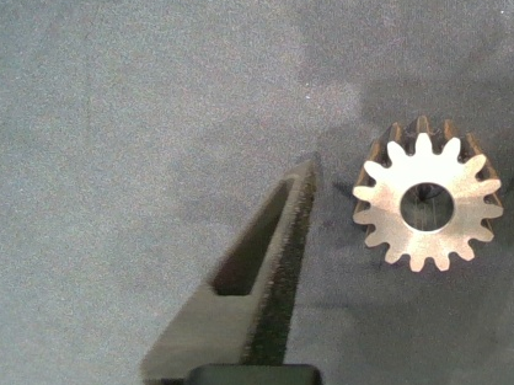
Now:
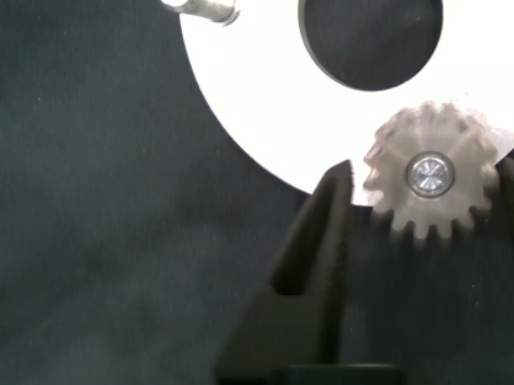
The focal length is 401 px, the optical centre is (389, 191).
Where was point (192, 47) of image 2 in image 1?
out of view
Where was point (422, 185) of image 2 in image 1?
moved
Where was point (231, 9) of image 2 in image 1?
out of view
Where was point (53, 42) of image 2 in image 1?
out of view
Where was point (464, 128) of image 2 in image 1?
moved
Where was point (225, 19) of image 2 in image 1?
out of view
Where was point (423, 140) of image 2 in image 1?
moved
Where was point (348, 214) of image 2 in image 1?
on the gripper
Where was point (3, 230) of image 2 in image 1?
out of view
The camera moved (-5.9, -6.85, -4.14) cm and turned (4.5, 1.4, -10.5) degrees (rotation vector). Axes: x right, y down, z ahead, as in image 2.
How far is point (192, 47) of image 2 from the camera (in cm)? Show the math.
Same point in image 1: out of view, so can't triangulate
Depth by eye ≈ 14.5 cm
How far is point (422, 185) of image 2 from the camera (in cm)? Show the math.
Same point in image 1: it moved, so can't triangulate
Depth by eye ≈ 11.2 cm
